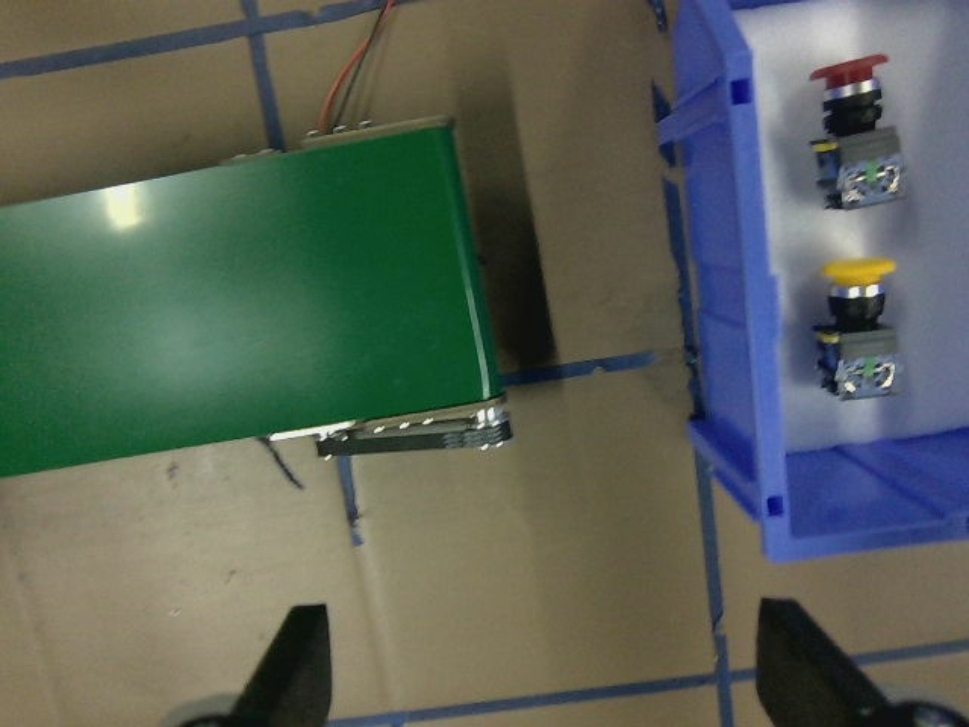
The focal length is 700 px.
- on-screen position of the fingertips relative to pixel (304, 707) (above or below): above
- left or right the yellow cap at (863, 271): right
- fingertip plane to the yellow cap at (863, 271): 23.6 centimeters
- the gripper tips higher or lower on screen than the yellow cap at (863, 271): lower
